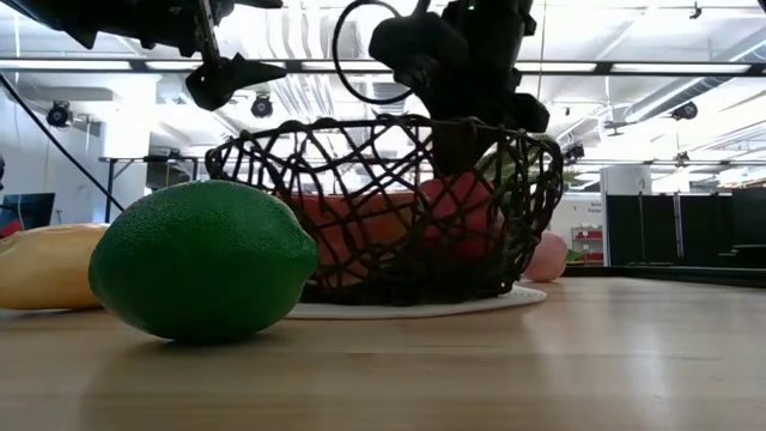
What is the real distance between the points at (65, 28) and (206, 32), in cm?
13.0
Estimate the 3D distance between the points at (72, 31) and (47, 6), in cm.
4.1
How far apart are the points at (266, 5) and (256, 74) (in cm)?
7.9
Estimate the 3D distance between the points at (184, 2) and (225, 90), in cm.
9.1
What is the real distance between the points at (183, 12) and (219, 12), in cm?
7.8
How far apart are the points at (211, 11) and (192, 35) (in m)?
0.05
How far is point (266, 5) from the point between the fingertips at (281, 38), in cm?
4.0
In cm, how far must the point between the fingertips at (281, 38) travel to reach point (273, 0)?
4.2
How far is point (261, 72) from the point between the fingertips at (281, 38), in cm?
4.6
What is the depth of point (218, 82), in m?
0.43
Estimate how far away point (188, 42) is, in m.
0.41
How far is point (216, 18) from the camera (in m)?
0.46
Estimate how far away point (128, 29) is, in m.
0.40
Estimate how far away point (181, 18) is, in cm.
38.8
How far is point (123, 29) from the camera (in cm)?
40.1
